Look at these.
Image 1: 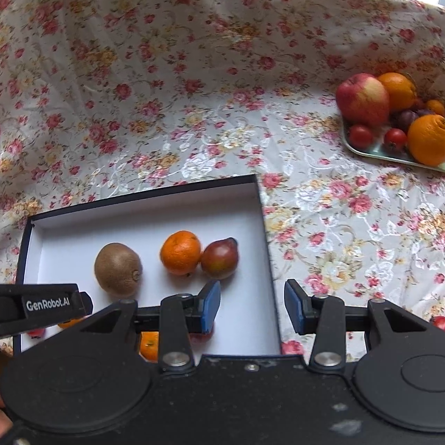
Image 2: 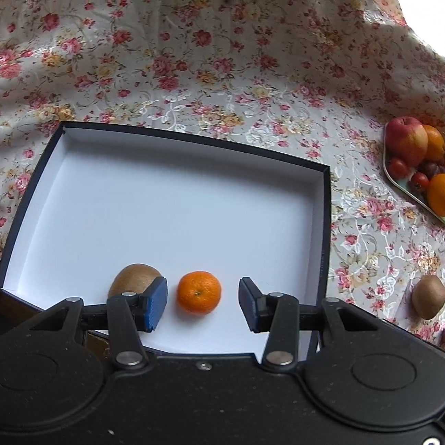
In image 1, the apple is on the right.
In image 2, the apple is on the right.
